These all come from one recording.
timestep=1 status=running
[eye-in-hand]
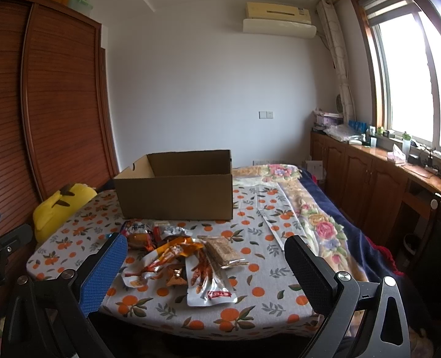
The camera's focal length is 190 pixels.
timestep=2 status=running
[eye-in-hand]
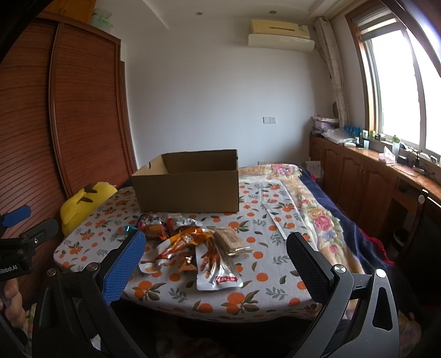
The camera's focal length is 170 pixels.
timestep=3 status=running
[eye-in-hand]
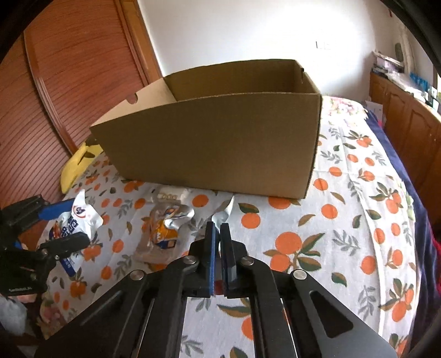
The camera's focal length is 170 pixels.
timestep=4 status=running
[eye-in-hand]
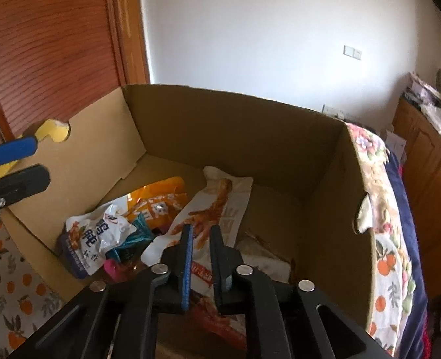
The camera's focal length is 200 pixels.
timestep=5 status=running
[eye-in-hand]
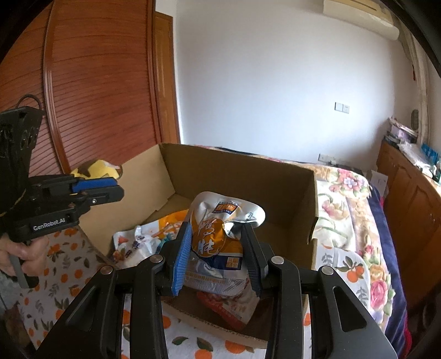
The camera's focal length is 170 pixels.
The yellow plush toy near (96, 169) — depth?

approx. 0.553 metres

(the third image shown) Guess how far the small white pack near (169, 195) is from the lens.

approx. 0.209 metres

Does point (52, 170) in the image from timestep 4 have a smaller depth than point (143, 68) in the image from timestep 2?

yes

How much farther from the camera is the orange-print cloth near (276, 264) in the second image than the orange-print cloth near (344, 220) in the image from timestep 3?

0.135 metres

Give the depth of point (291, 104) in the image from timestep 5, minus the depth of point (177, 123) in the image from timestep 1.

-0.652 metres

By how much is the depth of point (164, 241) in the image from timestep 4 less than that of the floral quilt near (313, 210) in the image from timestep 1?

0.734 metres

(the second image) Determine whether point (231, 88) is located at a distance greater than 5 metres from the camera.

no

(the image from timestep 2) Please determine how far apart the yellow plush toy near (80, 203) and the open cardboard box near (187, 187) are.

approx. 0.647 metres

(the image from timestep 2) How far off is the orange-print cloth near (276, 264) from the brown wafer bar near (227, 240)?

approx. 0.107 metres

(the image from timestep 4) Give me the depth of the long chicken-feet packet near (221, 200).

approx. 0.232 metres

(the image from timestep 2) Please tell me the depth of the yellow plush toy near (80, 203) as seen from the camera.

approx. 0.643 metres

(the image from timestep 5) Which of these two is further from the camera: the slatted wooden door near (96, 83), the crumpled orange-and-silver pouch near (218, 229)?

the slatted wooden door

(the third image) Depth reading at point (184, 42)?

approx. 1.437 metres

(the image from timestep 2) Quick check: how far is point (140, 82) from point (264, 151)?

approx. 2.011 metres

